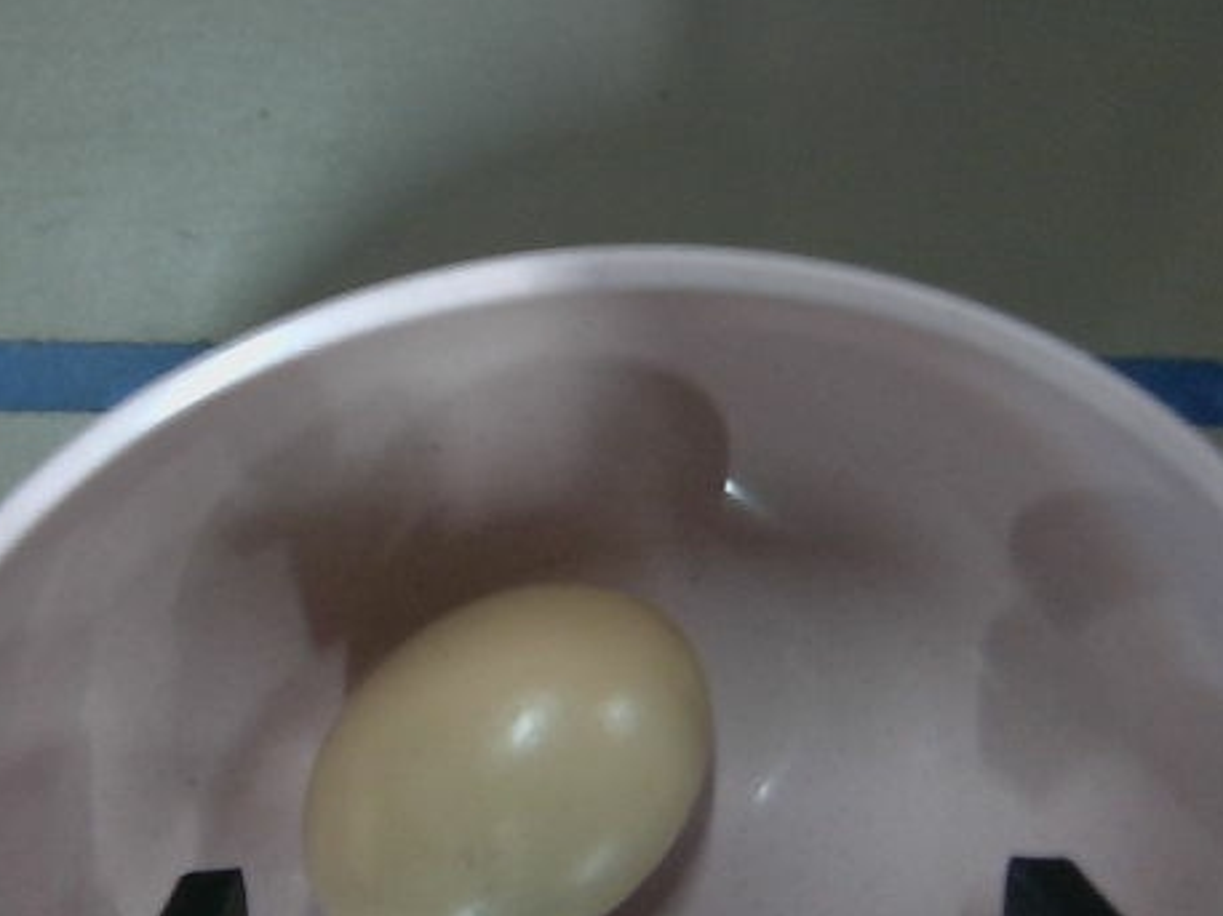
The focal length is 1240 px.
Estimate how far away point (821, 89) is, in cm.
16.1
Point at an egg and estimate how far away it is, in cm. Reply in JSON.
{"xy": [503, 781], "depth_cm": 14.5}
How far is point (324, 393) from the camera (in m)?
0.142
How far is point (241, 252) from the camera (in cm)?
16.5
